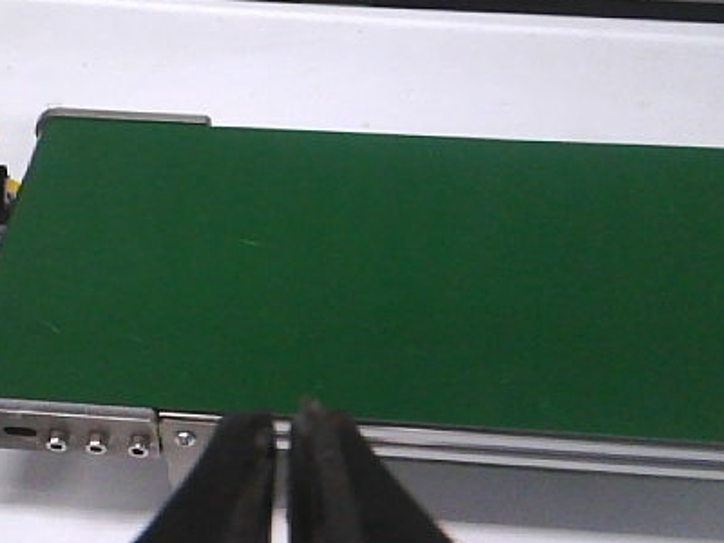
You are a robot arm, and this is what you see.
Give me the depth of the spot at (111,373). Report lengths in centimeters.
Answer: Maybe 30.9 centimeters.
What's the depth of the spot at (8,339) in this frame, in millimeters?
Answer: I'd say 315 millimeters.
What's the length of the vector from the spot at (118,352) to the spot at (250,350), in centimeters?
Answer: They're about 4.8 centimeters apart.
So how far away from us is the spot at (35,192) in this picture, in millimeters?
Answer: Around 362 millimeters.
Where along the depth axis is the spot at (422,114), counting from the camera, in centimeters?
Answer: That's 51.4 centimeters.
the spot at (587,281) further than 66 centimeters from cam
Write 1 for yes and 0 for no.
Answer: 0
